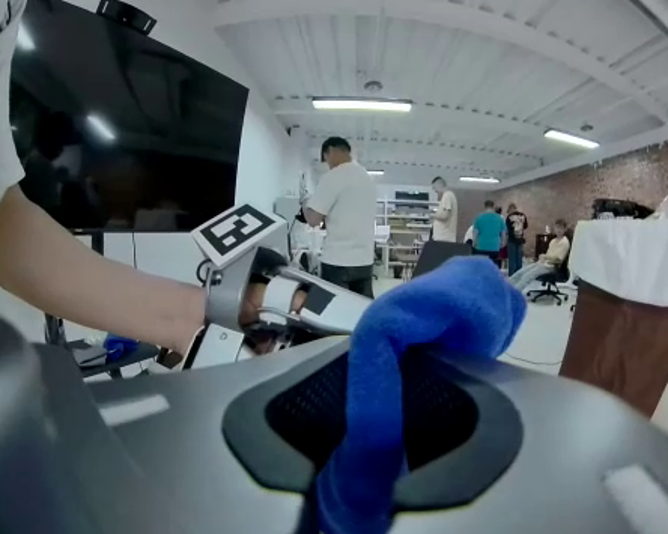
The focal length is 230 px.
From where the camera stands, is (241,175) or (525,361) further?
(241,175)

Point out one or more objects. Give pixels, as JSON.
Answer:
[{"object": "big dark screen", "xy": [121, 137]}]

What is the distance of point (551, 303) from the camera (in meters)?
2.372

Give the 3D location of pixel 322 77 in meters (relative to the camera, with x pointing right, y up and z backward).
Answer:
(-0.241, 2.315, -2.254)

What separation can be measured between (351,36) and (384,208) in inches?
132.63

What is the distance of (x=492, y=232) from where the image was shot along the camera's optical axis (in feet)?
10.981

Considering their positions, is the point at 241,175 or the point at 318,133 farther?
the point at 318,133

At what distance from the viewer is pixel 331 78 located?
2.270m

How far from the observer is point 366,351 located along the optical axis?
0.084m

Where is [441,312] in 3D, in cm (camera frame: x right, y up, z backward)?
(4.0, -1.8, -8.0)

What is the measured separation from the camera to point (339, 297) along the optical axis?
0.531ft

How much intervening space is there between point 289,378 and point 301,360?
0.035 ft

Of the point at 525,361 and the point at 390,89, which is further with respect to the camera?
the point at 390,89

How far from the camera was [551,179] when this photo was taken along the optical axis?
3.259 meters

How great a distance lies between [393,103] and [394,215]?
106.78 inches

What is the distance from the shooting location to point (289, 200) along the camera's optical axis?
11.173ft

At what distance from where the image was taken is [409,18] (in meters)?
1.068

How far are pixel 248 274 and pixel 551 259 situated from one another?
3770 mm
